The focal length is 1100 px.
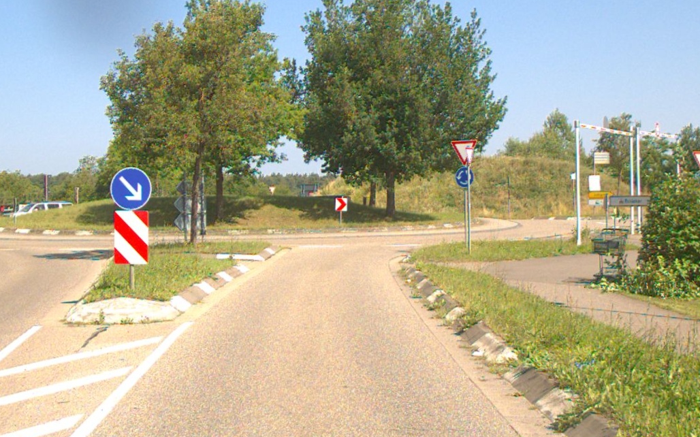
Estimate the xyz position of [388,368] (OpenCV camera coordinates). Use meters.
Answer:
(0.35, 1.32, 10.21)

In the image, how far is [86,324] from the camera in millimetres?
13732

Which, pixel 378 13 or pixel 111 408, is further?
pixel 378 13

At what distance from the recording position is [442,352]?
37.7ft

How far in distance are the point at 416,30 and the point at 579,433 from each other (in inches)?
1597

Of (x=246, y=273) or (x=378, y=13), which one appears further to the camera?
(x=378, y=13)

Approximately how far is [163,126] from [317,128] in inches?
794

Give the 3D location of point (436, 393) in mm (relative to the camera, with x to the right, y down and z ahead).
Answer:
(706, 1359, 9049)

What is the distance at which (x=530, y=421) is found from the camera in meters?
7.96

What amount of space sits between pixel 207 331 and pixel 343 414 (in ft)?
17.3

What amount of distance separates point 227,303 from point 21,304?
10.5ft

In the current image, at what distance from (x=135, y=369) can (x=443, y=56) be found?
3905 cm

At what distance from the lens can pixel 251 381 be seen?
30.9ft

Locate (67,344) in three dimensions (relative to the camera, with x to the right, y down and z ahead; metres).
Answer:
(-3.05, 1.30, 11.72)

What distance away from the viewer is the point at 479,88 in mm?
48533

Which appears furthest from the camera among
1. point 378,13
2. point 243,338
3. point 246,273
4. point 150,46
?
point 378,13

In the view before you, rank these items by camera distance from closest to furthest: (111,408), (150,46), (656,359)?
(111,408)
(656,359)
(150,46)

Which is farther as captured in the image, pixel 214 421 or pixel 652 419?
pixel 214 421

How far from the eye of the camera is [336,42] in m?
50.5

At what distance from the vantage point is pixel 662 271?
72.3 feet

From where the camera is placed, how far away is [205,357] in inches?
425

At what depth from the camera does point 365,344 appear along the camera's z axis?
1195cm

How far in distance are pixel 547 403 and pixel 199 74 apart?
21.0 m
